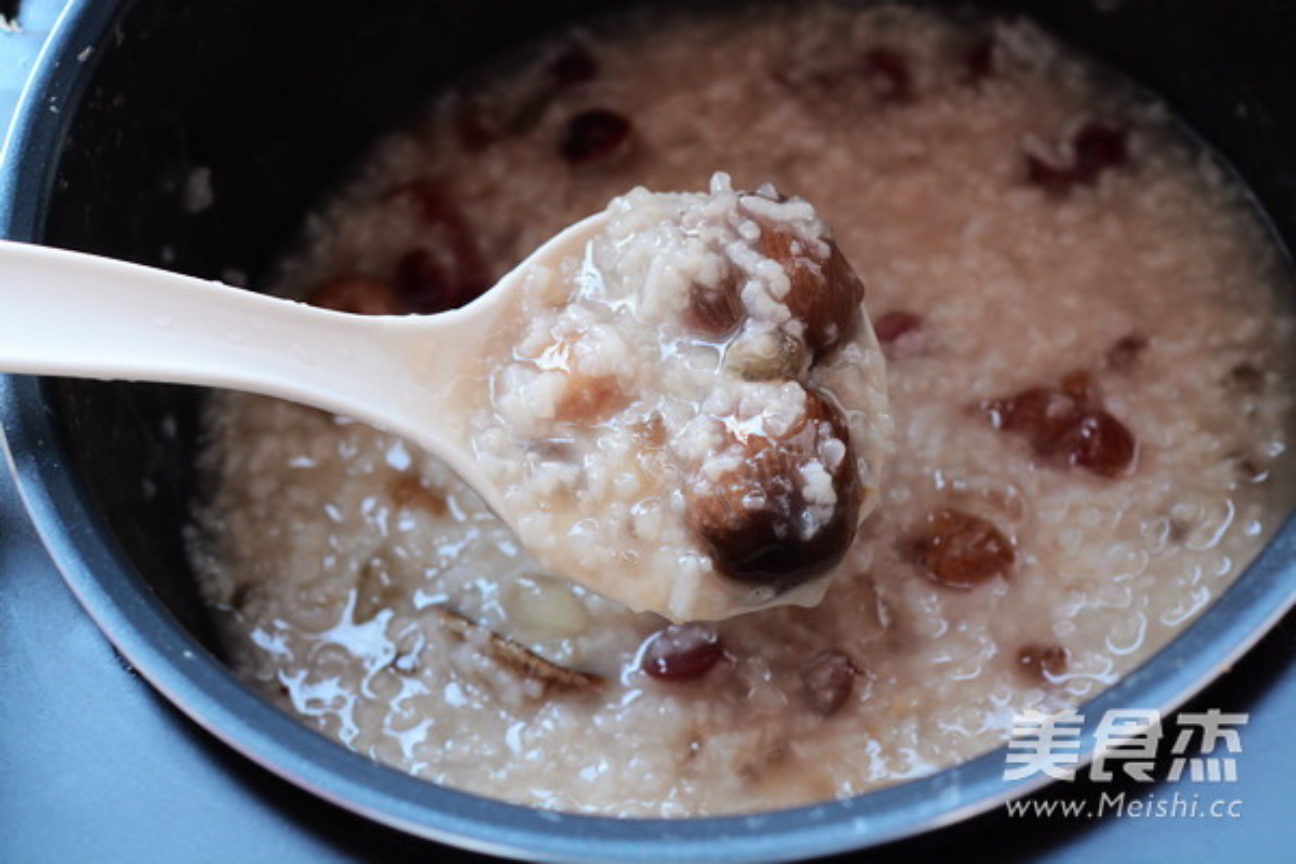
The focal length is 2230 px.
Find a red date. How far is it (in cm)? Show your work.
Position in the image: (962, 549)
Edge pixels: (910, 541), (1014, 560)
Size in the image = sqrt((1014 - 910)^2 + (560 - 541)^2) = 106 px
Actual size: about 2.1 cm
Depth = focal length * actual size / size in the image = 2230 * 2.1 / 106 = 44.2 cm
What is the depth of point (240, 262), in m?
0.496
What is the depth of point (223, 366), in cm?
39.7
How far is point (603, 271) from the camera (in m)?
0.417
